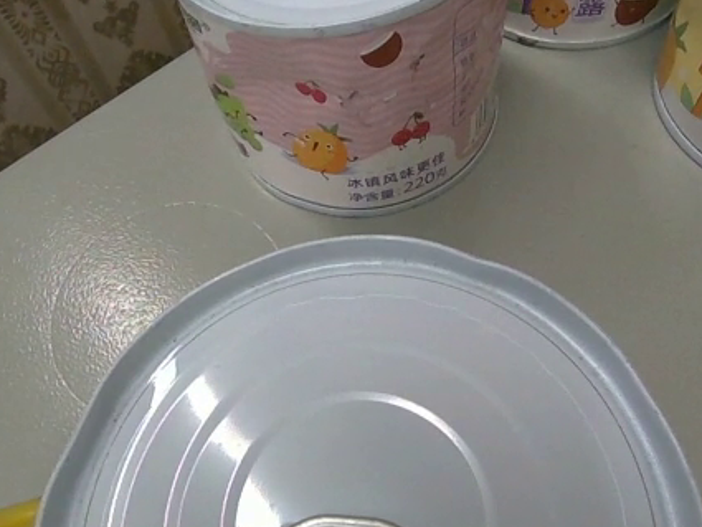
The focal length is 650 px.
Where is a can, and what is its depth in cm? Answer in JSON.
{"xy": [344, 22], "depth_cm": 11.3}
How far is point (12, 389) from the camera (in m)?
0.152
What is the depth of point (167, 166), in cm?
18.1
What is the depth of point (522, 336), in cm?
8.0
